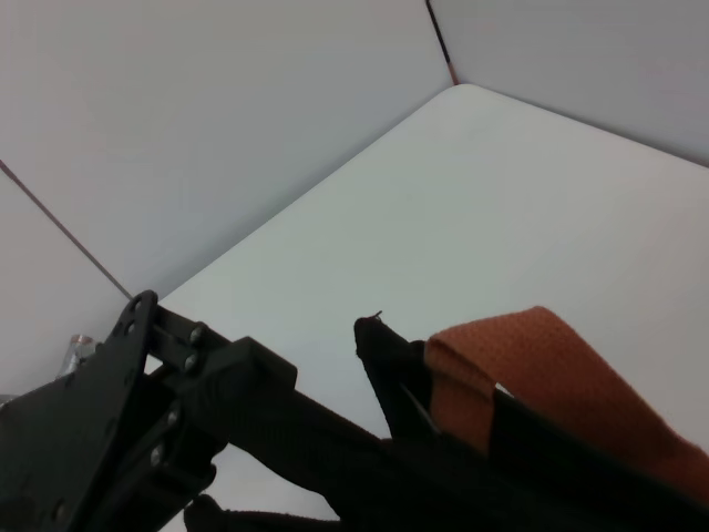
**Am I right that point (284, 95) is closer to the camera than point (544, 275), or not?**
no

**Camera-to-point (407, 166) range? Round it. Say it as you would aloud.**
twenty-six inches

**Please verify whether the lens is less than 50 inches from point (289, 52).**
yes

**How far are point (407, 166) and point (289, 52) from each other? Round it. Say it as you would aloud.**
six inches

